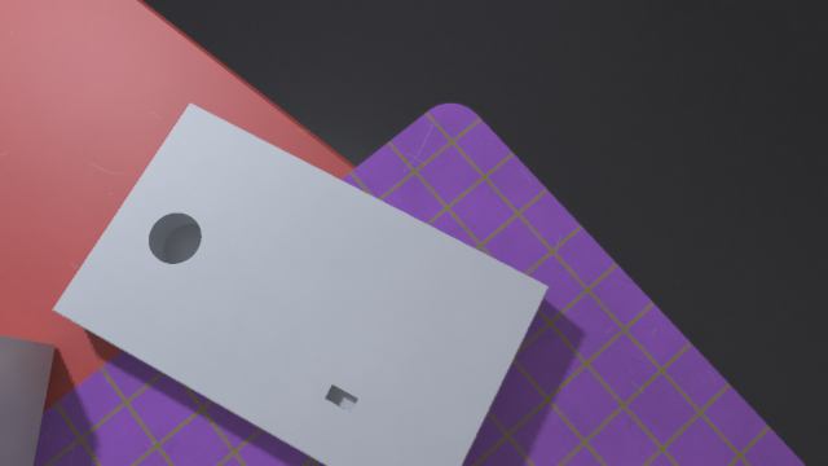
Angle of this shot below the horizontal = 76°
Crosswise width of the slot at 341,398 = 0.6 cm
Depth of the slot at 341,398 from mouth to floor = 0.6 cm
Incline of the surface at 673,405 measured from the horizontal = 0°
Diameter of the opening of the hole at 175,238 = 2.2 cm
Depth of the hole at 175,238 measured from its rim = 1.9 cm
